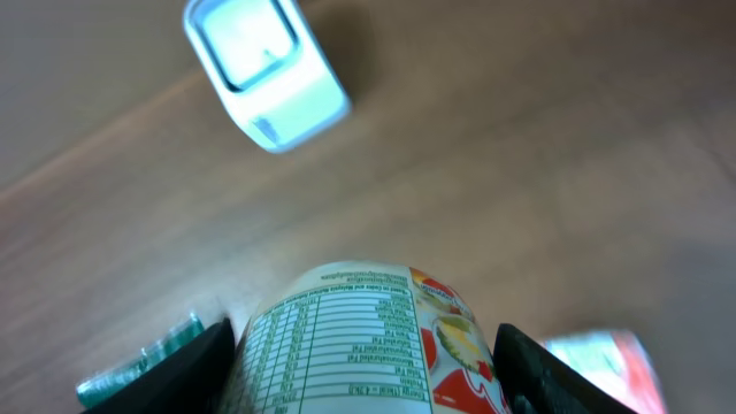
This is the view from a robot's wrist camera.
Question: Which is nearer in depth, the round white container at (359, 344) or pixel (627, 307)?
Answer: the round white container at (359, 344)

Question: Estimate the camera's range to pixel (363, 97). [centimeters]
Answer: about 34.3 cm

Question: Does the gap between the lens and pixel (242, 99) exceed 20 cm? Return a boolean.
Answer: true

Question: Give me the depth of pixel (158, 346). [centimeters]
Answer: about 32.2 cm

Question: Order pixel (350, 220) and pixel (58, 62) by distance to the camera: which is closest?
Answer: pixel (350, 220)

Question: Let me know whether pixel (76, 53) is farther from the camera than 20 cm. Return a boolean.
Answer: true

